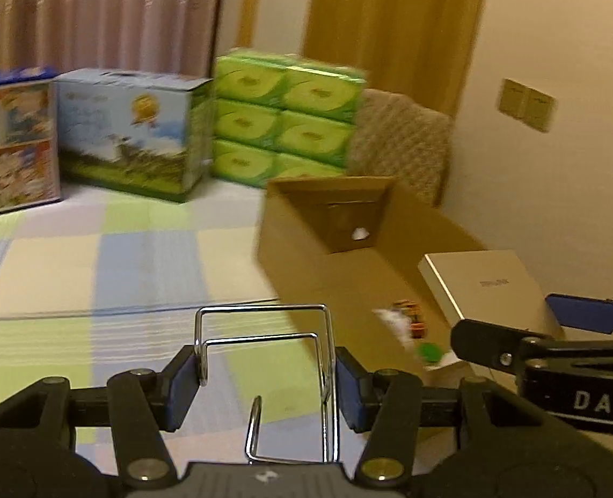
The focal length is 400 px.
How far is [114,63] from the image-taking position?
4.194 ft

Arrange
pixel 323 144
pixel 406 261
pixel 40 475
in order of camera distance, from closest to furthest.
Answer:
pixel 40 475 < pixel 406 261 < pixel 323 144

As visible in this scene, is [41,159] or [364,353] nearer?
[364,353]

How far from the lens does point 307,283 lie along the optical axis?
16.54 inches

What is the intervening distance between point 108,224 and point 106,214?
3.1 centimetres

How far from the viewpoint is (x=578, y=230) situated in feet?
2.44

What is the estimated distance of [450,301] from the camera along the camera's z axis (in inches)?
7.26

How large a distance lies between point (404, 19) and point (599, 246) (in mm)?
675

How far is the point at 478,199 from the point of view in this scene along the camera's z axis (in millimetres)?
1012

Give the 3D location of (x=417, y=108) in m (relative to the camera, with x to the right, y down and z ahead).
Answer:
(0.279, -0.345, 0.921)

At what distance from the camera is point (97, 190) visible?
64.2cm

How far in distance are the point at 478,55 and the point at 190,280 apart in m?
0.95

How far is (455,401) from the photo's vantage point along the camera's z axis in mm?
91

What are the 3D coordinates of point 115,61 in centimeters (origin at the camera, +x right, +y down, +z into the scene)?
(-70.8, -72.1, 127.7)

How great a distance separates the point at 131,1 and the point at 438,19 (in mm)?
1074

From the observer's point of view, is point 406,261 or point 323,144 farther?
point 323,144

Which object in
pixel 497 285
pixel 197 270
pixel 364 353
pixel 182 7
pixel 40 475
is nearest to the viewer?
pixel 40 475

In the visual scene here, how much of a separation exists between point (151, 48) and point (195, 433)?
1421 millimetres

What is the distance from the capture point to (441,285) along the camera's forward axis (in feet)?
0.62

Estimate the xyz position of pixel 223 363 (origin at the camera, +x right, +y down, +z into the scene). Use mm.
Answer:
(-86, 119, 401)

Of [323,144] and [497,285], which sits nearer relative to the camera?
[497,285]

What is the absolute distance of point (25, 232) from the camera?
19.58 inches

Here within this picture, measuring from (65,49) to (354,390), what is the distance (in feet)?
5.33
